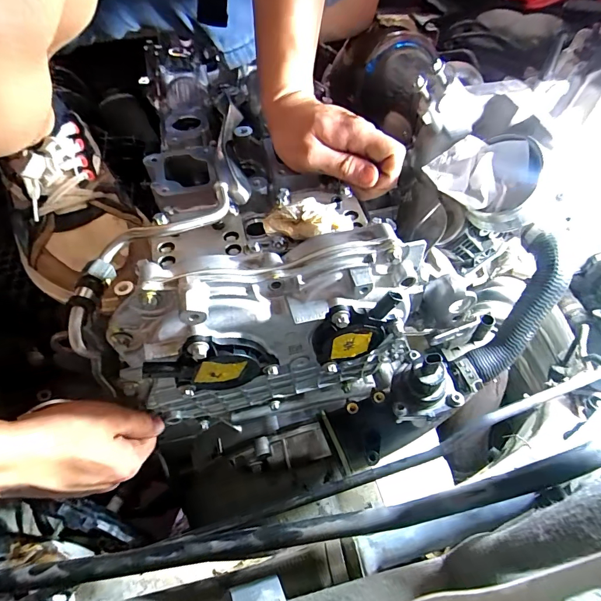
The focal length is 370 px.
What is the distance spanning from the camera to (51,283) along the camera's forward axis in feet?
1.165

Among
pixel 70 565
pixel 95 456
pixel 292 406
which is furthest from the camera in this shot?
pixel 292 406

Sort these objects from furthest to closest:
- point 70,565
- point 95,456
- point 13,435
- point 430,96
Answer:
point 430,96 > point 95,456 > point 13,435 > point 70,565

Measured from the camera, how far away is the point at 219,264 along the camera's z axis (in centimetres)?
27.3

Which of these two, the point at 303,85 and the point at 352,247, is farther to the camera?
the point at 303,85

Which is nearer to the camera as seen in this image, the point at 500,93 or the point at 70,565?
the point at 70,565

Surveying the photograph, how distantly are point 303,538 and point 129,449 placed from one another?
0.180m

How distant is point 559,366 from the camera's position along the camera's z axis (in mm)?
467

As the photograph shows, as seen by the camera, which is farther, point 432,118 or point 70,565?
point 432,118

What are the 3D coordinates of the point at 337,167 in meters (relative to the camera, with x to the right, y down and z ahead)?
(0.032, -0.108, 0.316)

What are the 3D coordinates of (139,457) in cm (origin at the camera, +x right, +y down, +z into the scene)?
(-13.4, 13.3, 31.8)

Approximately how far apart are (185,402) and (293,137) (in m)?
0.247

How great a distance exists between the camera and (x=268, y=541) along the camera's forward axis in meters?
0.197

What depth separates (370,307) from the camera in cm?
26.6

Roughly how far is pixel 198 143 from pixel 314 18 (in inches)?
6.03

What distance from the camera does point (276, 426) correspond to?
42.7cm

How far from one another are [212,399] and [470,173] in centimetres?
29.8

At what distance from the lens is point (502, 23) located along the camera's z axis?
26.77 inches

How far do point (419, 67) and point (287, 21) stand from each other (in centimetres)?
20.4

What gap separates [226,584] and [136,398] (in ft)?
0.595

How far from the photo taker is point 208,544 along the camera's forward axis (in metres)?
0.200

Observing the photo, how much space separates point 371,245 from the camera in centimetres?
25.6

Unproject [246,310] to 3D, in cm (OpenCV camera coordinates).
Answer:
(-3.5, 0.8, 25.5)
